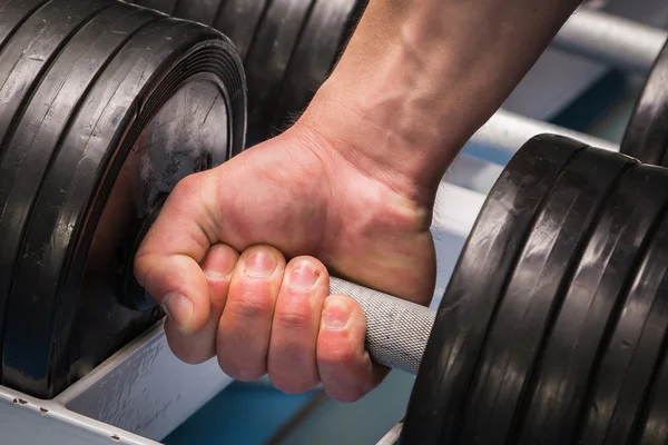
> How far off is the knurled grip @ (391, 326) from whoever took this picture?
About 63.9 centimetres.
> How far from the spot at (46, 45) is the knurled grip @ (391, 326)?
About 18.0 centimetres.
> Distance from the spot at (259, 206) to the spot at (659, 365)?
About 18.7 centimetres.
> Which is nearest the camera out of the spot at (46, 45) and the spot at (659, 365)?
The spot at (659, 365).
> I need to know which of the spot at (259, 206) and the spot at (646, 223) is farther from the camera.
The spot at (259, 206).
